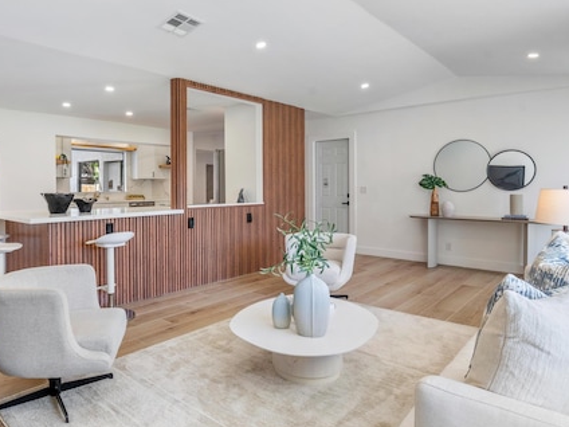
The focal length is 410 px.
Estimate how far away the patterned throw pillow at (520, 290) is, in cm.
147.8
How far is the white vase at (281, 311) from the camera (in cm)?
259.8
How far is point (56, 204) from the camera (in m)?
4.242
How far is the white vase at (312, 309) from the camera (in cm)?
244.3
